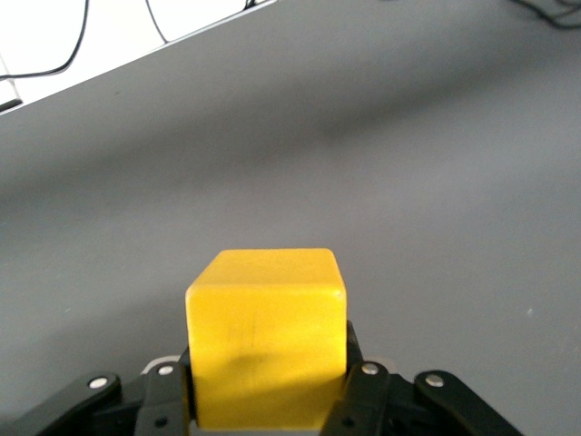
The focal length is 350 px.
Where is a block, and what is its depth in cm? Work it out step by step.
Position in the image: (267, 309)
Opposite edges: (189, 339), (345, 339)
Apparent size = 345 - 189 = 156 px
Real size ~ 5.1 cm
Distance = focal length * real size / apparent size = 350 * 5.1 / 156 = 11.4 cm
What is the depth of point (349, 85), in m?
0.466
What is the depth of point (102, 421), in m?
0.102
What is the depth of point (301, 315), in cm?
11.3
